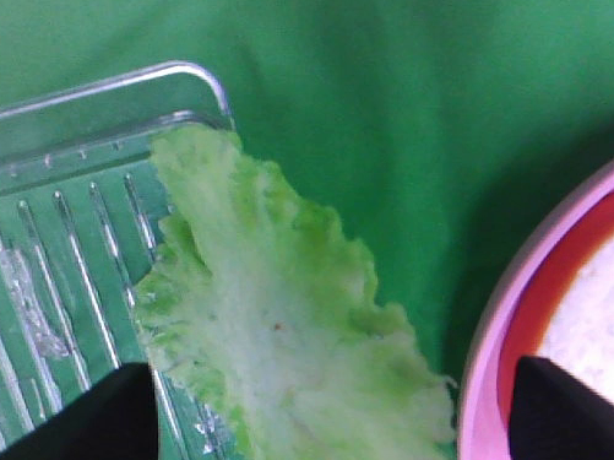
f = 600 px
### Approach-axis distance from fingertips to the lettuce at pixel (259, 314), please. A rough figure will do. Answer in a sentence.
The fingertips would draw even with the lettuce at pixel (259, 314) after a forward move of 3 centimeters.

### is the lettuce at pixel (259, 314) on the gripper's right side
no

